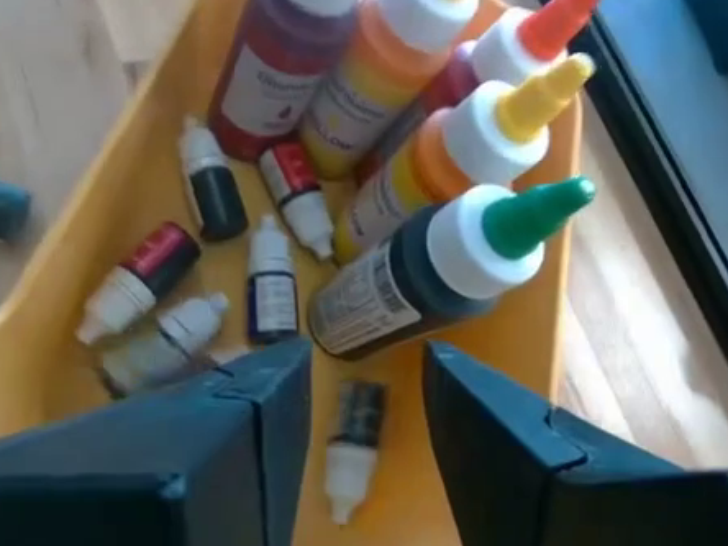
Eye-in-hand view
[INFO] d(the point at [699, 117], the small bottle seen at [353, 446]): 2460mm.
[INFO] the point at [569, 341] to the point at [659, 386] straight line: 63mm.
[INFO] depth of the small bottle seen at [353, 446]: 183mm.
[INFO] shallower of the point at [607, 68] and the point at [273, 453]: The point at [273, 453].
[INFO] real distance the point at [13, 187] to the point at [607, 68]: 339mm.
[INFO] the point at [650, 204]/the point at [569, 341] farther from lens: The point at [650, 204].
